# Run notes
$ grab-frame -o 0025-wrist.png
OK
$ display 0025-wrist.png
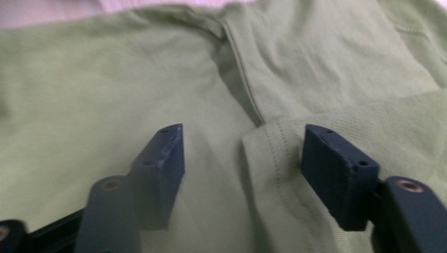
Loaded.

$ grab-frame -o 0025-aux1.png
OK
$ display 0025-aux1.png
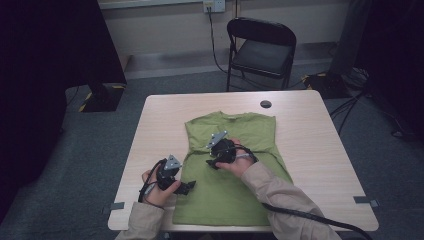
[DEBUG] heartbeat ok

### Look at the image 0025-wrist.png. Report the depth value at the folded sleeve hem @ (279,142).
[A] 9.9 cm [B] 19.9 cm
[A] 9.9 cm

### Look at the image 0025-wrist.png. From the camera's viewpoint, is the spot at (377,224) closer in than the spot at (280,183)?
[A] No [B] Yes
[B] Yes

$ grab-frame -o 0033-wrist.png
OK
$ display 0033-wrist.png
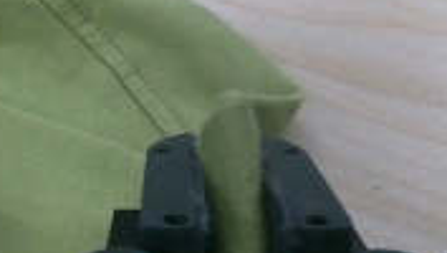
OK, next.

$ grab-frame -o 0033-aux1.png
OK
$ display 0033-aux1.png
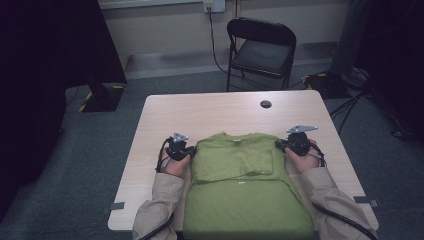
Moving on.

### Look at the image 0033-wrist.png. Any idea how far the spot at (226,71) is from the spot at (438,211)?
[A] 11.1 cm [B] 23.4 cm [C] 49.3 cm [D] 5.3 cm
[D] 5.3 cm

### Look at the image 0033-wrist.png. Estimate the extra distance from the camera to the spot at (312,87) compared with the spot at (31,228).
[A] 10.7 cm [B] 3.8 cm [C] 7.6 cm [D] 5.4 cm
[B] 3.8 cm

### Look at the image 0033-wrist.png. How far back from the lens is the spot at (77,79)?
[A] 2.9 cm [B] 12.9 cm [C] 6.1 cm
[B] 12.9 cm

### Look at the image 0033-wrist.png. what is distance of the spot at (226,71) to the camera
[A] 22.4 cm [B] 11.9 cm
[B] 11.9 cm

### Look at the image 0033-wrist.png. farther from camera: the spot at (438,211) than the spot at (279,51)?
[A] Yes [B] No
[B] No

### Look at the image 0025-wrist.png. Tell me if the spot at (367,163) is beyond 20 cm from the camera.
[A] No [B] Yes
[A] No

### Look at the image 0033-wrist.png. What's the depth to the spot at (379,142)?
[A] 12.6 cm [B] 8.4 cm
[A] 12.6 cm

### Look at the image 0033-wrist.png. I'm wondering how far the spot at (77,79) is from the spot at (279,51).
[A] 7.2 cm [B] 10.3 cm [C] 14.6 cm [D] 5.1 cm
[D] 5.1 cm

